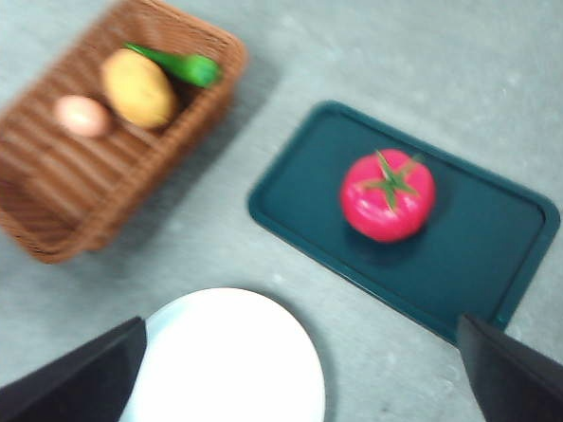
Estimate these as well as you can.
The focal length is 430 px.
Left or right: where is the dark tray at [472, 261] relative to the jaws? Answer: Right.
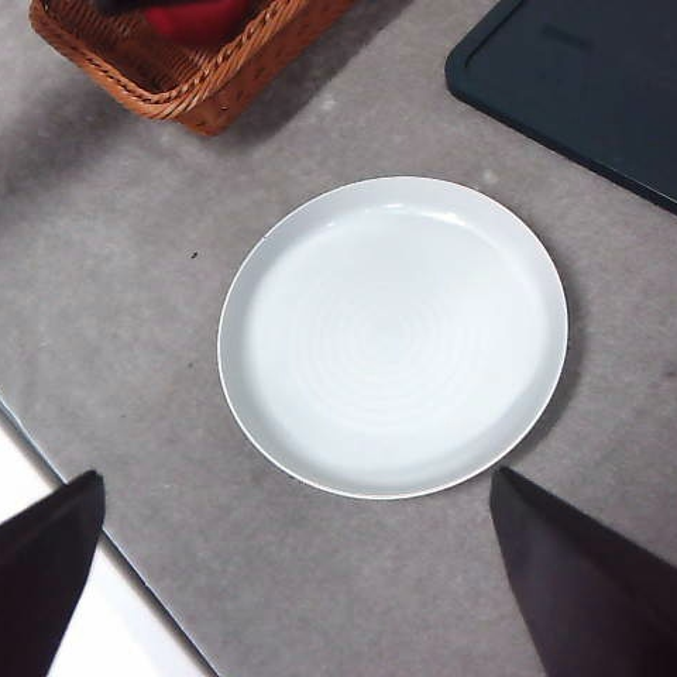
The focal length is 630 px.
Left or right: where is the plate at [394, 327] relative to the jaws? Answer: Right.
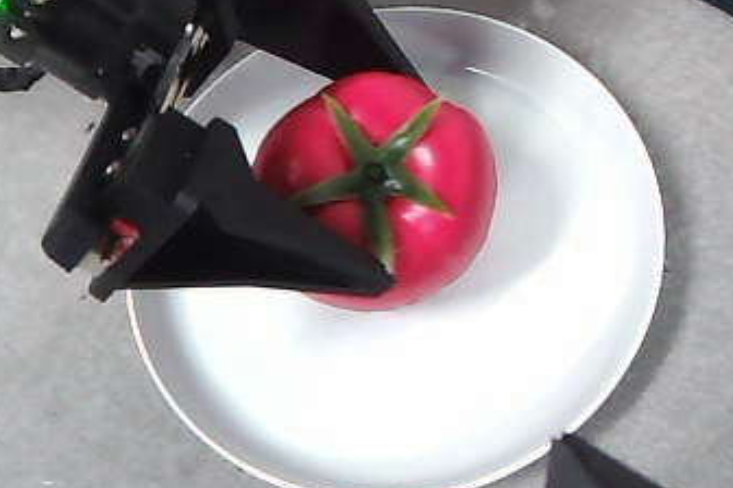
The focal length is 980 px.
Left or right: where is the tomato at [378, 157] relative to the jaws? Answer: Right.
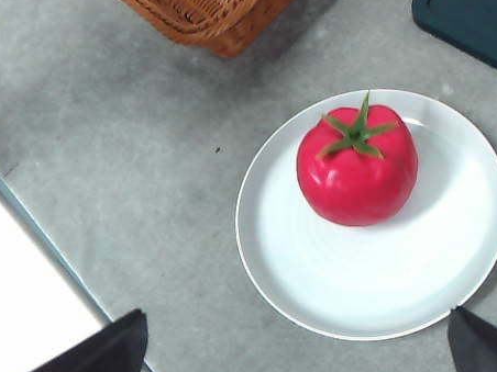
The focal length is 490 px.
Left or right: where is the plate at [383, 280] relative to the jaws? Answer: Right.
